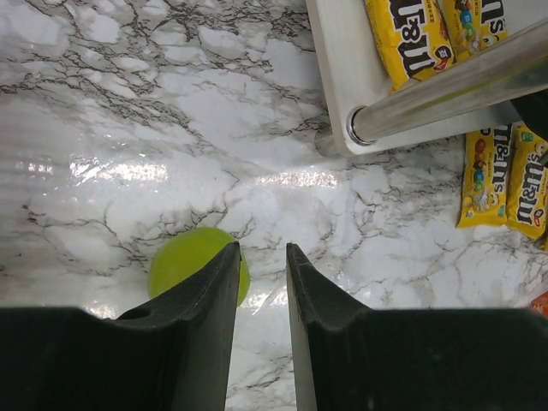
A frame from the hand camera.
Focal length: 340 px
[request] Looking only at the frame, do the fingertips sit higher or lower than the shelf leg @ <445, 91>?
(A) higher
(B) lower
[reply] (B) lower
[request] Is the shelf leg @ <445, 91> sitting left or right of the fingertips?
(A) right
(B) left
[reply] (A) right
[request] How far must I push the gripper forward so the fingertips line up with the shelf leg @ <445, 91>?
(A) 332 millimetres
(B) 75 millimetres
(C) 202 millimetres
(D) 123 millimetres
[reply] (B) 75 millimetres
